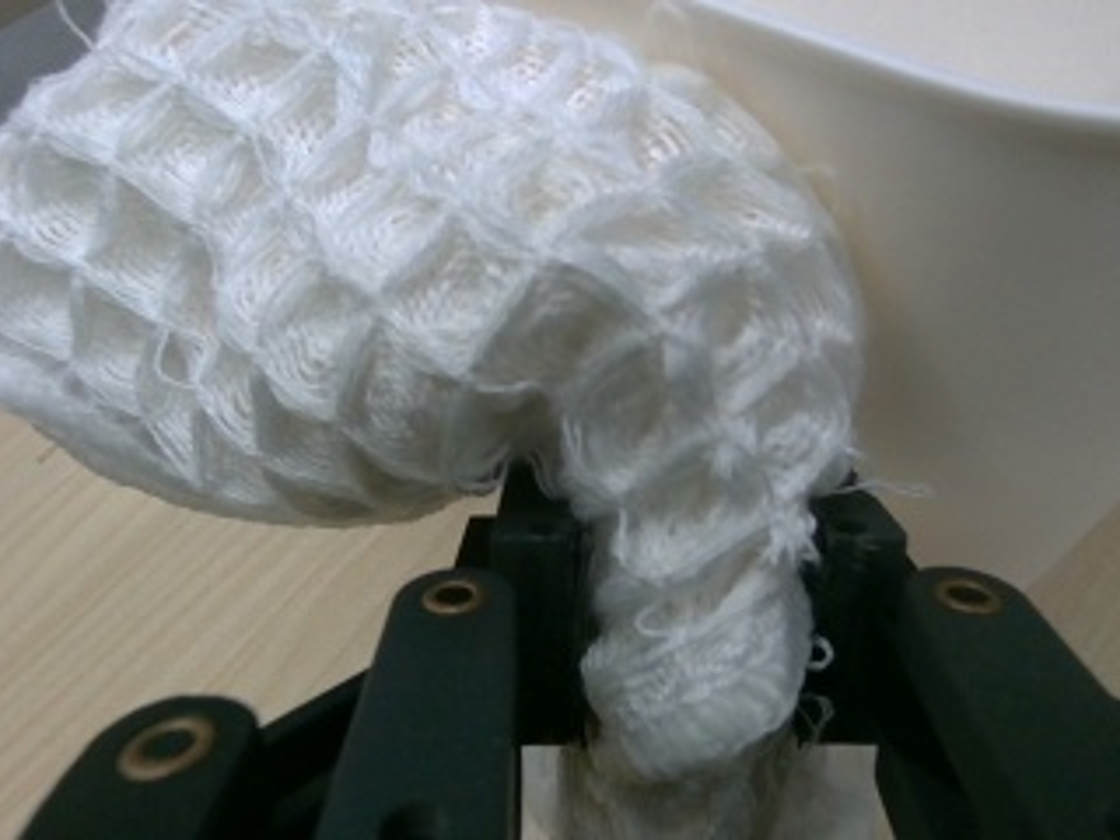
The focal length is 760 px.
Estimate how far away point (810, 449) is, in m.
0.082
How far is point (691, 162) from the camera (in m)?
0.078
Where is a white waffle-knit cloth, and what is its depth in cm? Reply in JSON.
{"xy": [386, 299], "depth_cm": 7.5}
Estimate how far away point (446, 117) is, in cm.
8.0
